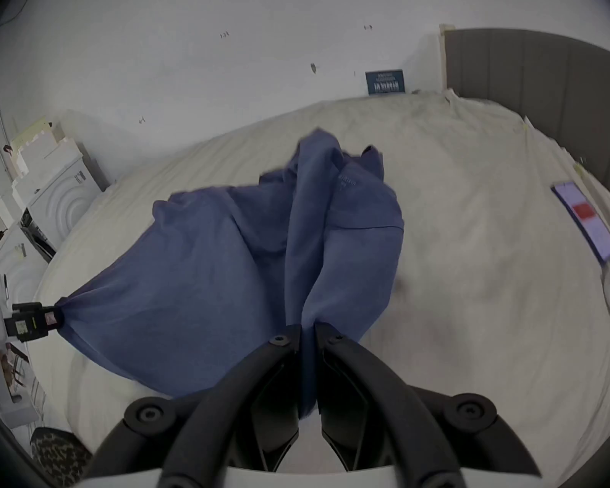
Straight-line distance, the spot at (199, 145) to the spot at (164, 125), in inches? About 14.4 inches.
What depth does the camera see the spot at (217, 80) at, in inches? About 29.9 inches.
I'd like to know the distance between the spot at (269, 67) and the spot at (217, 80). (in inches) About 9.9 inches.
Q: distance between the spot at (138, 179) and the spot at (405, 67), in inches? About 52.3 inches.
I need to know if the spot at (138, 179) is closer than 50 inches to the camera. Yes.
